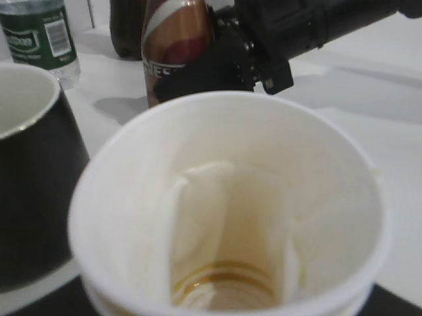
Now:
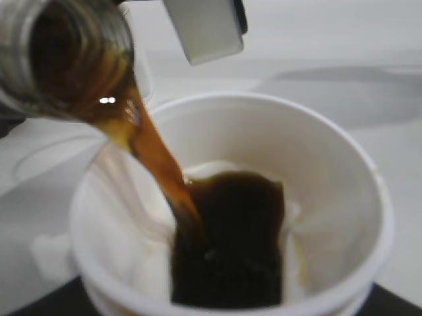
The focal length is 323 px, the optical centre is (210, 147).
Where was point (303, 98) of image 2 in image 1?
[396, 94]
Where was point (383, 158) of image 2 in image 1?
out of view
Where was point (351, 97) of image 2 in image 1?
out of view
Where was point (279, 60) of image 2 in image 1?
[381, 61]
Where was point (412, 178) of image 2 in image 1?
out of view
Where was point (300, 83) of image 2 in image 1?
[396, 83]
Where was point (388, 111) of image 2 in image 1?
out of view
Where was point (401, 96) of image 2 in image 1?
out of view
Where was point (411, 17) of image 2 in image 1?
out of view
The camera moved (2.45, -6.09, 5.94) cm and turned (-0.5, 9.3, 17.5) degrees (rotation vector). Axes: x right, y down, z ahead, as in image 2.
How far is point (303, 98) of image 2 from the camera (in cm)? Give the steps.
Same point in image 1: (396, 94)
Lens distortion: small
With the camera's turn undone = (396, 94) rotated by (0.5, -9.3, -17.5) degrees = (310, 53)
Disparity in y = 53 - 98 = -45 px
Pixels from centre = 53 - 147 = -94 px
Depth = (focal length * move down - pixels from centre * move ahead) / disparity = (323 * (-6.09) - (-94) * 5.94) / (-45) = (-1967.07 - (-558.36)) / (-45) = -1408.71 / (-45) = 31.3 cm
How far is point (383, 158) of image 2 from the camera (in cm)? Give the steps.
Same point in image 1: out of view, so can't triangulate
Estimated depth: about 24.3 cm
